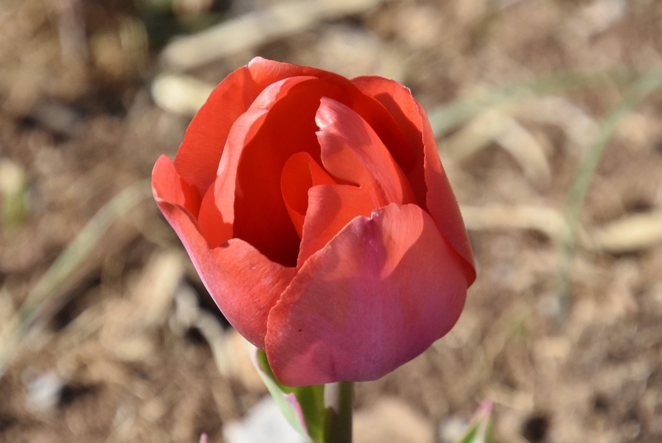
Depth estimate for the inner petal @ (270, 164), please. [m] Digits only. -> 0.231
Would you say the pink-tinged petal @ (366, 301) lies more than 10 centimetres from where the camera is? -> Yep.
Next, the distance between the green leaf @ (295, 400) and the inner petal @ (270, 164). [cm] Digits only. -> 4.8
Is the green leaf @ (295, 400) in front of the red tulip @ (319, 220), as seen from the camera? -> Nope.
